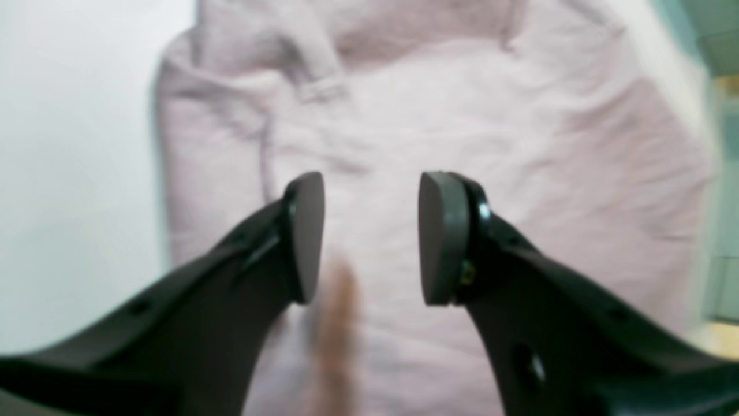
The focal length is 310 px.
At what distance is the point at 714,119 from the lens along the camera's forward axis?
19.08 inches

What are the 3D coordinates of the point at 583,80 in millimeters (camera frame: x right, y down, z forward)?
(202, -127, 302)

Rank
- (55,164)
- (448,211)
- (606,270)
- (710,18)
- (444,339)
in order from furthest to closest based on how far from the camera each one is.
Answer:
(710,18)
(606,270)
(444,339)
(55,164)
(448,211)

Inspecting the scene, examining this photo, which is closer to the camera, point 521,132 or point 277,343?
point 277,343

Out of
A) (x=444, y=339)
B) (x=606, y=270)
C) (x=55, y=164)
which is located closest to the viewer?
(x=55, y=164)

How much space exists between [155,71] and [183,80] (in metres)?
0.012

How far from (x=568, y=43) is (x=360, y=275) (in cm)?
29.7

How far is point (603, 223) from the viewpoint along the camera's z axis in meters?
0.303

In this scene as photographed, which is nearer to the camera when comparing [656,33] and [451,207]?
[451,207]

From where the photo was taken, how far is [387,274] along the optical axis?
19.3 centimetres

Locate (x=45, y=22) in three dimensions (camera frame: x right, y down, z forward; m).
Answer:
(-0.137, -0.078, 0.126)

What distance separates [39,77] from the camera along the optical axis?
12.5 cm

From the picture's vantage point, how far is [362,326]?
0.603 ft

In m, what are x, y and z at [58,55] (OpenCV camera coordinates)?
(-0.132, -0.065, 0.128)

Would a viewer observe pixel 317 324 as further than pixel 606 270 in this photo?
No

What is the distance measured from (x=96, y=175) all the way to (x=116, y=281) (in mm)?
46

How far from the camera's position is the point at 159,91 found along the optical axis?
0.471 feet

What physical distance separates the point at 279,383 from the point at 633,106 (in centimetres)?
43.9

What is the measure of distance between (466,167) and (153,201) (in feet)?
0.616

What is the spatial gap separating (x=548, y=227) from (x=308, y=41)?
23.1 centimetres

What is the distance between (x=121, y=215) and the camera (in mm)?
136

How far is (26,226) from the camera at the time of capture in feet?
0.399

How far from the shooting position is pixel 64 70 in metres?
0.128
